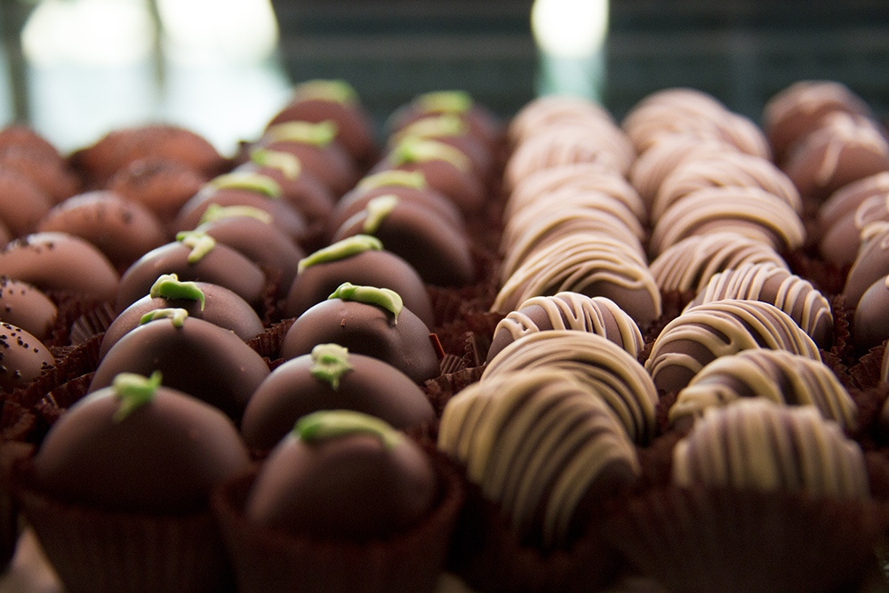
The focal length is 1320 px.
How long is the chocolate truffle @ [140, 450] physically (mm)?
I'd guess 33 mm.
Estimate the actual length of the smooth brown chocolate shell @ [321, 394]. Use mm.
It's about 30 mm long.
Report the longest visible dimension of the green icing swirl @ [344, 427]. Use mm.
Looks like 16 mm.
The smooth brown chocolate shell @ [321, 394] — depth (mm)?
The smooth brown chocolate shell @ [321, 394] sits about 223 mm away.
